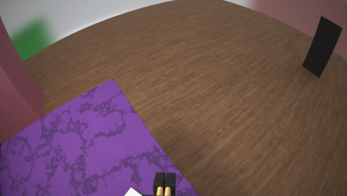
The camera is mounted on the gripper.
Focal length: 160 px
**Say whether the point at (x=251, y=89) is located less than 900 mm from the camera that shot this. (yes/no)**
no

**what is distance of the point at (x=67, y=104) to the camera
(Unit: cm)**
The point at (x=67, y=104) lies at roughly 64 cm from the camera.

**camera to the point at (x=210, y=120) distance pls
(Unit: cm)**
The distance between the lens and the point at (x=210, y=120) is 144 cm.

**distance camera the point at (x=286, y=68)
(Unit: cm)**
The camera is separated from the point at (x=286, y=68) by 194 cm.

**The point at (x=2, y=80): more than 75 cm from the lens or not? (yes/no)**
yes

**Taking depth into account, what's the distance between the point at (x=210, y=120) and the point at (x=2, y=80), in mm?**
The real-world distance between the point at (x=210, y=120) and the point at (x=2, y=80) is approximately 2078 mm.

